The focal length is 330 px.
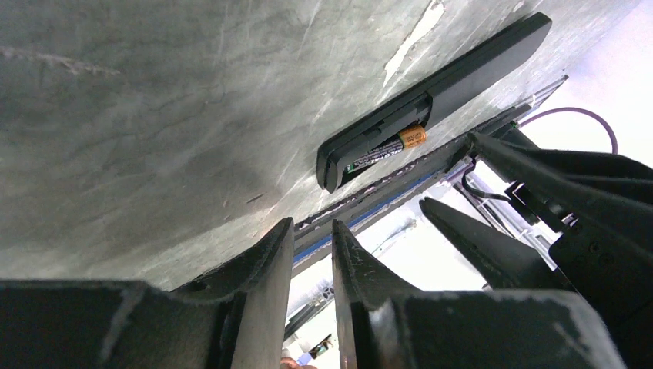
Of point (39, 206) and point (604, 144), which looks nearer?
point (39, 206)

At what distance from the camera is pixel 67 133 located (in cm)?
6.0

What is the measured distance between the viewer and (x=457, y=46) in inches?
5.89

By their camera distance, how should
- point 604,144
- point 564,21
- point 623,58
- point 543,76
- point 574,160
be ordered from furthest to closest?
point 604,144 → point 623,58 → point 543,76 → point 564,21 → point 574,160

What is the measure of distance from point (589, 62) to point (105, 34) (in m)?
0.764

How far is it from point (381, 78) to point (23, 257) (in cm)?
11.9

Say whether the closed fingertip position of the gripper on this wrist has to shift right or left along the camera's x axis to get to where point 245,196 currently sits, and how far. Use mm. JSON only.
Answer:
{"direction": "left", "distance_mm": 25}

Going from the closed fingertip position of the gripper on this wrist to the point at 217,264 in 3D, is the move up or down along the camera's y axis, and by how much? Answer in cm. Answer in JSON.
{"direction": "down", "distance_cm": 2.2}

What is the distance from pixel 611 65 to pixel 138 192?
0.754 m

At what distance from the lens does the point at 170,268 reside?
136mm

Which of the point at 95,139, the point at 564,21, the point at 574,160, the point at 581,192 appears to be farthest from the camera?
the point at 564,21

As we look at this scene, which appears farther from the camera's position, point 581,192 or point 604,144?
point 604,144

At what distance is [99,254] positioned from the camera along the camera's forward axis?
0.096 m

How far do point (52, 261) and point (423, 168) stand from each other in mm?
307

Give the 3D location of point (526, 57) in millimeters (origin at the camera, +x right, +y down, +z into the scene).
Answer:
(116, -75, 191)

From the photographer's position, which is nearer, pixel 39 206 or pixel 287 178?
pixel 39 206

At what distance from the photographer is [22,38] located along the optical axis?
46mm

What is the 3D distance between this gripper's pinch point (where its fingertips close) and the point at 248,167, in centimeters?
4.8

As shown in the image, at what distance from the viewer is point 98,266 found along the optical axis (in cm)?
10.0

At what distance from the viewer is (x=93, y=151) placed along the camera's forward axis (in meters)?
0.067

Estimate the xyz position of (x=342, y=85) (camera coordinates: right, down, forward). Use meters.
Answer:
(0.006, -0.034, 0.111)

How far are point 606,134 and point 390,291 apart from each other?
2.418ft

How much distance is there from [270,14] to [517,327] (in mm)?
70

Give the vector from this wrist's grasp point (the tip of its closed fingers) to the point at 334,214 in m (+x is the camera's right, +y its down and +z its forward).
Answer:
(0.013, 0.003, 0.095)

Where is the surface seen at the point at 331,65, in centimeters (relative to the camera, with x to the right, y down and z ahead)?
(0.2, -3.6, 9.8)

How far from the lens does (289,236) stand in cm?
13.7

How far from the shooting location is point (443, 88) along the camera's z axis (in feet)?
0.492
